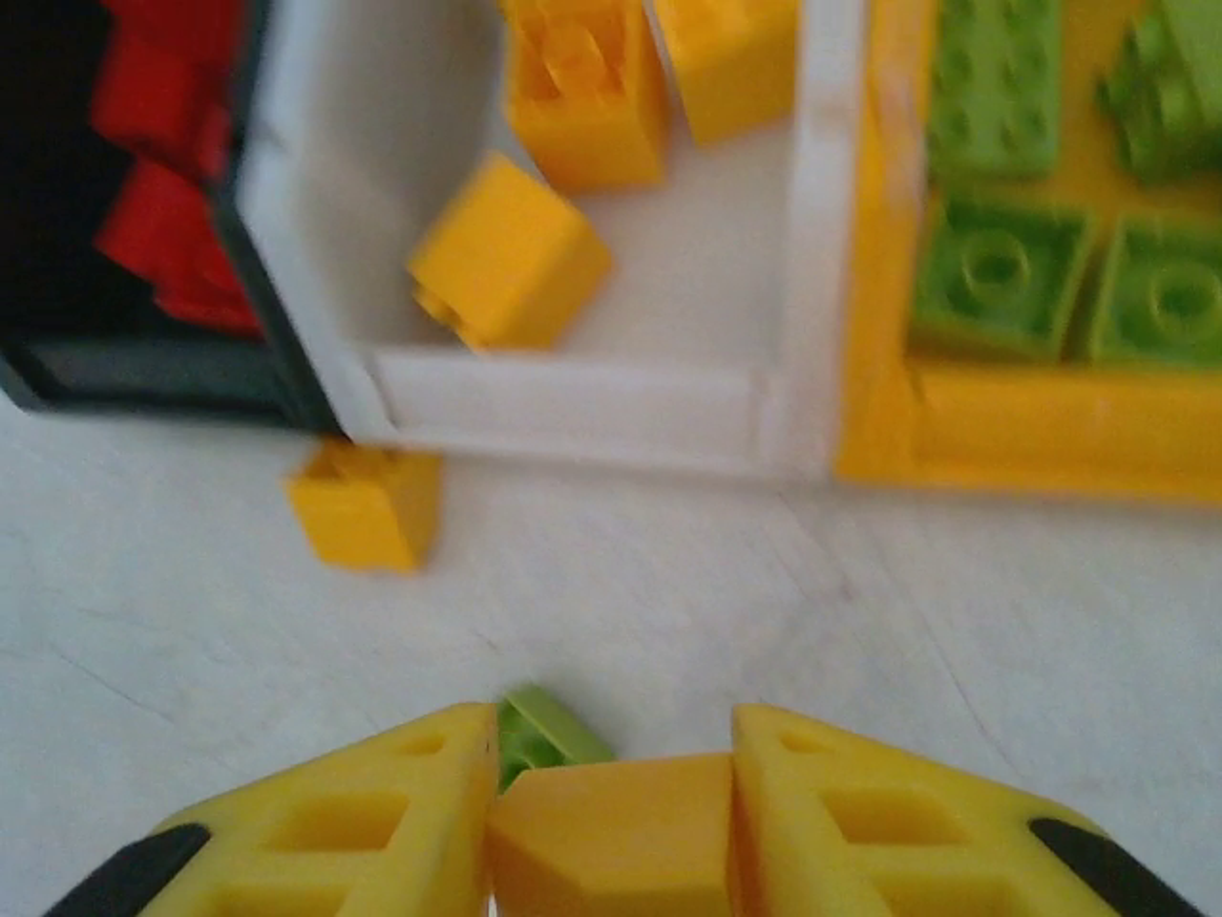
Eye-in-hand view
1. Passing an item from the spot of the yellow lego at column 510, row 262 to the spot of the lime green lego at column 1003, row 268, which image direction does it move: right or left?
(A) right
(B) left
A
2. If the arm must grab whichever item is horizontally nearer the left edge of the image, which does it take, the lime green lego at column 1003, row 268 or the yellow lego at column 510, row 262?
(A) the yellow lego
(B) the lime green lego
A
